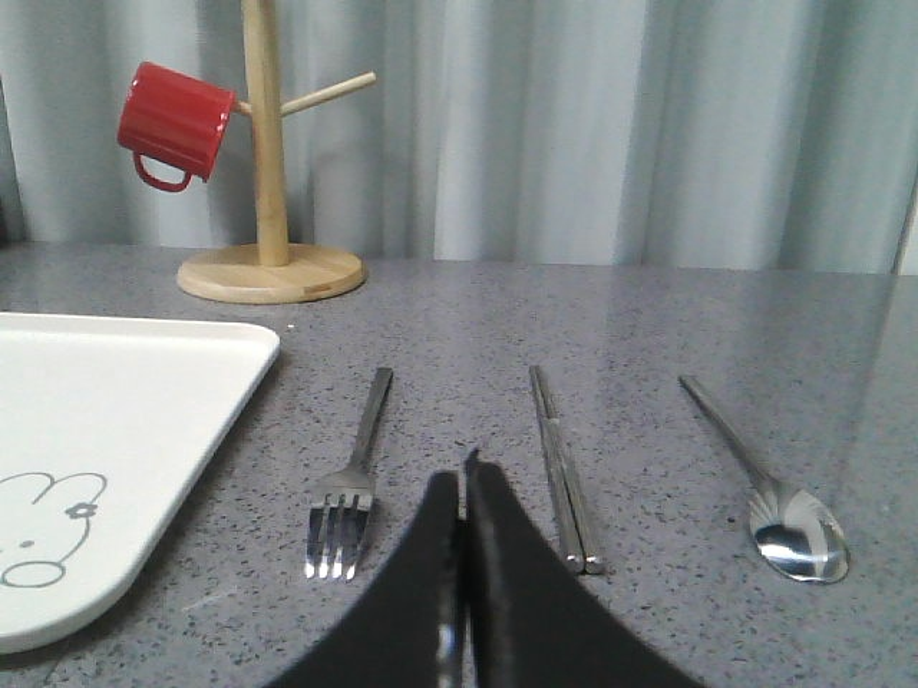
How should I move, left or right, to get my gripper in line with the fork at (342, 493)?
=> left
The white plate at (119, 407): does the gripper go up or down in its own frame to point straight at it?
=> down
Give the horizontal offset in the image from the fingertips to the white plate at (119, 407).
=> left 7 in
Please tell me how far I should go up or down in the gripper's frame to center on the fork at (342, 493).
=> down 4 in
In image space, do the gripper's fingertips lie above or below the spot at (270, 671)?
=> above
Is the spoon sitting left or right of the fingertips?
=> right
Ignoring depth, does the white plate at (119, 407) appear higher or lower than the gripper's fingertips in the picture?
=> higher
